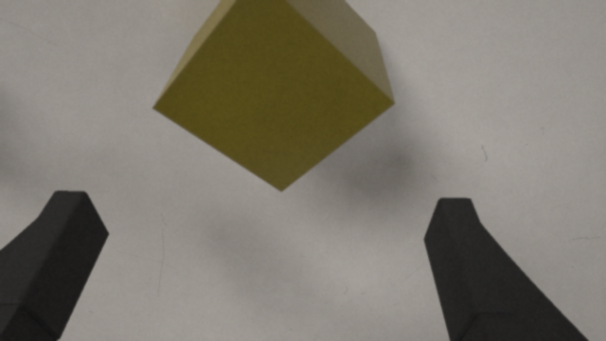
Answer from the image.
Tell me the distance from the camera to the surface at [89, 6]. In cm, please.
9 cm

Length of the straight line joining the cube near [278, 83] and the surface at [528, 241]? In cm, please.
13 cm

I'd like the distance from the camera to the cube near [278, 83]. In cm, please.
7 cm

Estimate how far from the lens the surface at [447, 50] is. In cm, please.
10 cm

Checking: how far is the surface at [419, 80] from my camera right now? In cm, please.
10 cm

From this vantage point, how far off is the surface at [335, 152]? In cm, please.
12 cm

Tell me the distance between the surface at [419, 80] and the surface at [447, 50]. In cm, please.
1 cm

I need to know which is nearer the camera, the surface at [202, 333] or the surface at [528, 241].
The surface at [528, 241]

